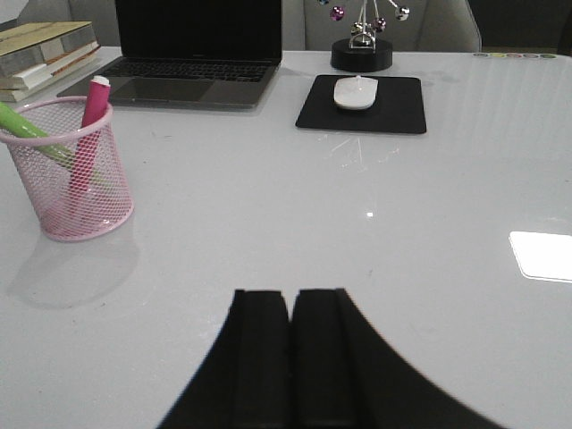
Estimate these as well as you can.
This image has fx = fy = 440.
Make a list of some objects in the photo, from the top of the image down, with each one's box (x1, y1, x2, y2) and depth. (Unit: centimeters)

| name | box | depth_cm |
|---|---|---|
| laptop | [58, 0, 282, 109] | 79.7 |
| gray chair | [303, 0, 481, 52] | 90.4 |
| desk ornament with balls | [330, 0, 410, 72] | 73.6 |
| book | [0, 21, 97, 77] | 66.2 |
| book | [0, 42, 99, 89] | 68.0 |
| book | [0, 51, 97, 102] | 66.1 |
| black mouse pad | [296, 75, 426, 134] | 61.2 |
| white computer mouse | [333, 75, 378, 110] | 60.2 |
| pink marker | [70, 76, 110, 198] | 36.9 |
| pink mesh pen holder | [0, 97, 133, 241] | 35.9 |
| green marker | [0, 102, 74, 171] | 34.8 |

